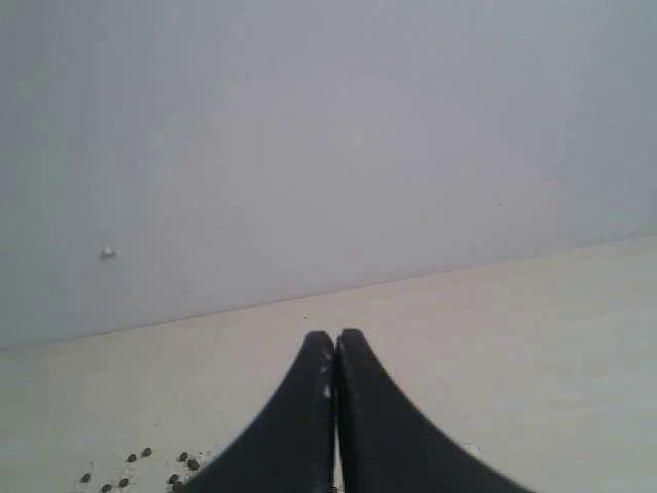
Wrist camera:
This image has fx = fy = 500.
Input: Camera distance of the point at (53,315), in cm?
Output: Somewhere near 78.5 cm.
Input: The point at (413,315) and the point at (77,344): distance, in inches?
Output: About 20.1 in apart.
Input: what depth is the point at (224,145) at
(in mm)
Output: It's 656 mm away.
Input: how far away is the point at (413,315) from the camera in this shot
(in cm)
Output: 60.9 cm.
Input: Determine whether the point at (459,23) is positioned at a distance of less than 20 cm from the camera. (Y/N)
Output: N.
